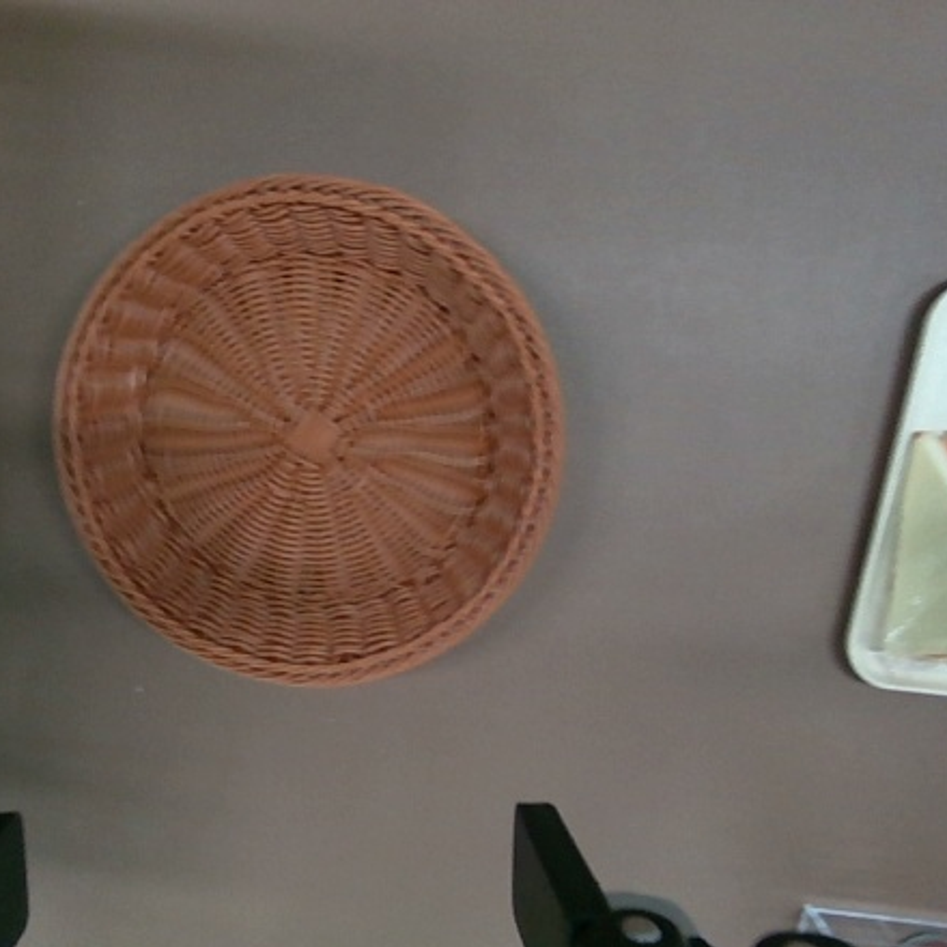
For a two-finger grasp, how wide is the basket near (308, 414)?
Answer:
~0.29 m.
